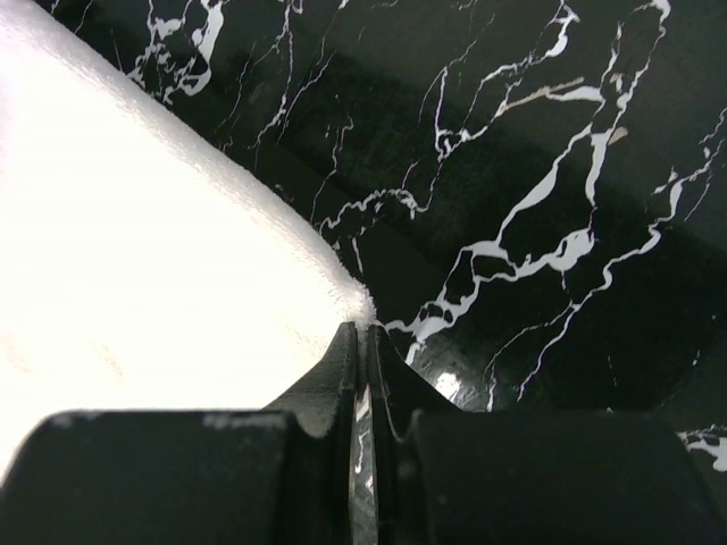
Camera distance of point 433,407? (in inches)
approximately 3 inches
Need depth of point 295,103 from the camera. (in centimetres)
approximately 23 centimetres
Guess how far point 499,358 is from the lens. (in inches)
approximately 8 inches
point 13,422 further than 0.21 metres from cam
yes
